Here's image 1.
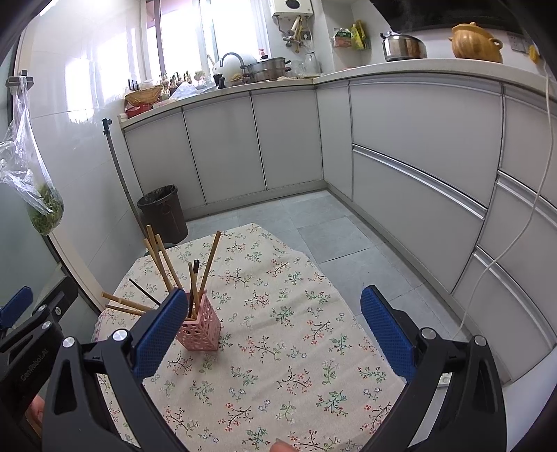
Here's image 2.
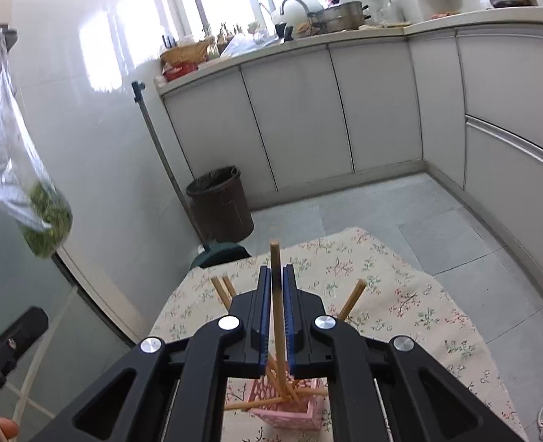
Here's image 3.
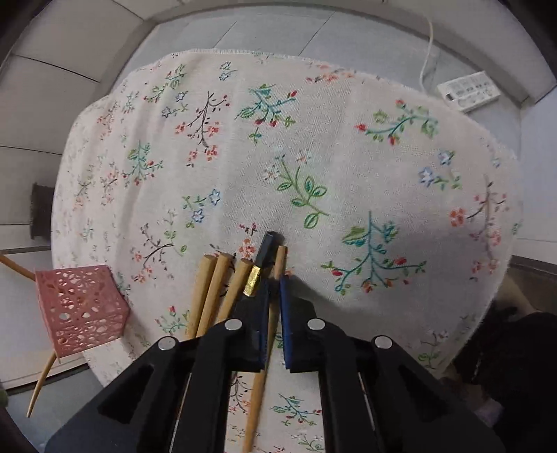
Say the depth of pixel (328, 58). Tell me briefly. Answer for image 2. Approximately 36.4 inches.
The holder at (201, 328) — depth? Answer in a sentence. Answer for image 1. It's about 12.4 inches away.
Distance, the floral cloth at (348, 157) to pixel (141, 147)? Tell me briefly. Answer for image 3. Estimated: 7.1 inches.
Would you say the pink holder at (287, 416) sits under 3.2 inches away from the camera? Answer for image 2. Nope
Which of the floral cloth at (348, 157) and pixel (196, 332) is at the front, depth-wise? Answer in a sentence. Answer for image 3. That's the floral cloth at (348, 157).
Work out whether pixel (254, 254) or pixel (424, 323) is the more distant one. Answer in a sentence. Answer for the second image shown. That would be pixel (254, 254).
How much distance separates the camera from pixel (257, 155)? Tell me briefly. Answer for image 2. Close to 47.0 inches.
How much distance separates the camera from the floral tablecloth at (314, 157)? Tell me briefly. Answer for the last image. 4.6 inches.
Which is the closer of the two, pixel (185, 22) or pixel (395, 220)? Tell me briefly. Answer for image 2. Pixel (395, 220), by the look of it.
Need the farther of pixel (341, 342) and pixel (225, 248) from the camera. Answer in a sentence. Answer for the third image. The farther one is pixel (225, 248).
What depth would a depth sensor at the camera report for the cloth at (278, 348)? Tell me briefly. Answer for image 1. Approximately 13.7 inches.
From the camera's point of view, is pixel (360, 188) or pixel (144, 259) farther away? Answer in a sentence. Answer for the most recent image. Pixel (144, 259) is further.
